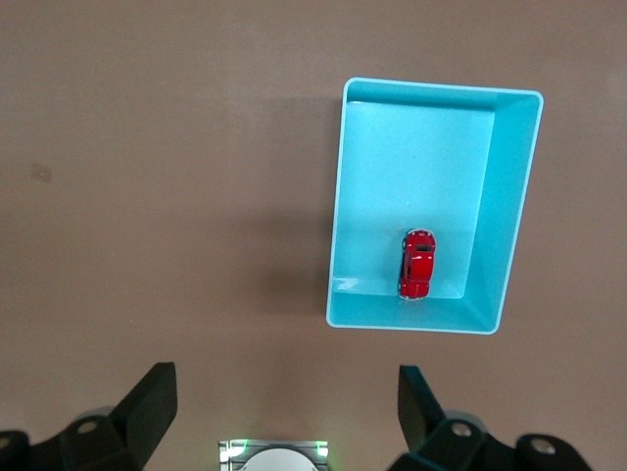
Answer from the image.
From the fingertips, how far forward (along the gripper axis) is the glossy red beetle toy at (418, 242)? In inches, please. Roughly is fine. 16 inches
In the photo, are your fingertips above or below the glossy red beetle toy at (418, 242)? below
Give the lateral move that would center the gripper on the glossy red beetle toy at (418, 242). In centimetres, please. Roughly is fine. right by 17 centimetres
